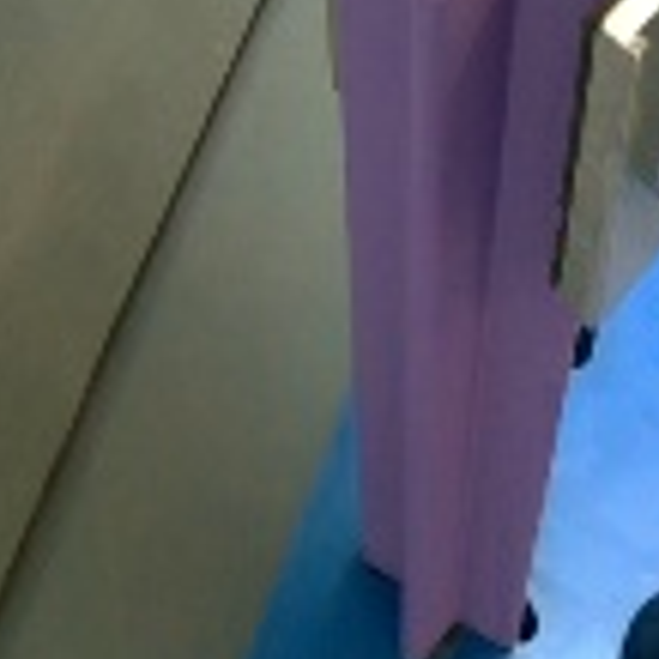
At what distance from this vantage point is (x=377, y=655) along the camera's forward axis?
0.763ft

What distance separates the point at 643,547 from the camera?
0.795ft

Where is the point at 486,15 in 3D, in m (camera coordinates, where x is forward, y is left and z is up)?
(0.122, -0.021, 0.031)

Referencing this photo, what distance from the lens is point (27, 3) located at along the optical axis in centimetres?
33.0

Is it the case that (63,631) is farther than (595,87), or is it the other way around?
(63,631)

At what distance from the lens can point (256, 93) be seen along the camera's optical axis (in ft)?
1.31

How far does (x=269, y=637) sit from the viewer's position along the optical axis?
236 mm

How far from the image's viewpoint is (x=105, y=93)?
350 mm

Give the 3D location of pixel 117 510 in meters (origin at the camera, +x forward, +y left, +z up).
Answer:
(0.310, 0.066, -0.043)

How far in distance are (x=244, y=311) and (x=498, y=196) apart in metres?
0.21

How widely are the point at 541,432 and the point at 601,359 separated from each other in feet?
0.36

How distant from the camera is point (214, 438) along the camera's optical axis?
321 mm

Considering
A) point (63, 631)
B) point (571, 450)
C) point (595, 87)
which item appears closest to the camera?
point (595, 87)

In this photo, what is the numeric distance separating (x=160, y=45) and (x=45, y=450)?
130mm

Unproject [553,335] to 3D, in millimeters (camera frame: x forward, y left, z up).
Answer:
(152, -37, -1)

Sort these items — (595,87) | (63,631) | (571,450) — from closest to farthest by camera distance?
(595,87)
(571,450)
(63,631)

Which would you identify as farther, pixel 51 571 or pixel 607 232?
pixel 51 571

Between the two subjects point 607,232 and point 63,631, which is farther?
point 63,631

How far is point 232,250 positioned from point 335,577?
14.0cm

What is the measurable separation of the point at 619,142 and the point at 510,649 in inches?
5.50

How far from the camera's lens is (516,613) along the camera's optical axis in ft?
0.70

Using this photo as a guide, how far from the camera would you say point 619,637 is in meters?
0.23

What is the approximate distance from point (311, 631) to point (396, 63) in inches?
5.13
